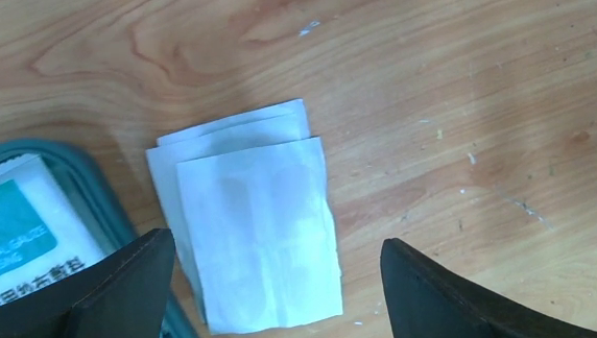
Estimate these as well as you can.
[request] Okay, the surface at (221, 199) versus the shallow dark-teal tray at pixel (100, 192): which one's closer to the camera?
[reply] shallow dark-teal tray at pixel (100, 192)
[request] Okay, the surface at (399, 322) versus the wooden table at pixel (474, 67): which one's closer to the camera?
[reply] surface at (399, 322)
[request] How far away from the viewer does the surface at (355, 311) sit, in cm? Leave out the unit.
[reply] 22.3
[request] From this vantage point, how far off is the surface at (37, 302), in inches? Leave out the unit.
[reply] 3.2
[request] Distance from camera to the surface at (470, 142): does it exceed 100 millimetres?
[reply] yes
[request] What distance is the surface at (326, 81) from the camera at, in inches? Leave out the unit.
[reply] 7.7
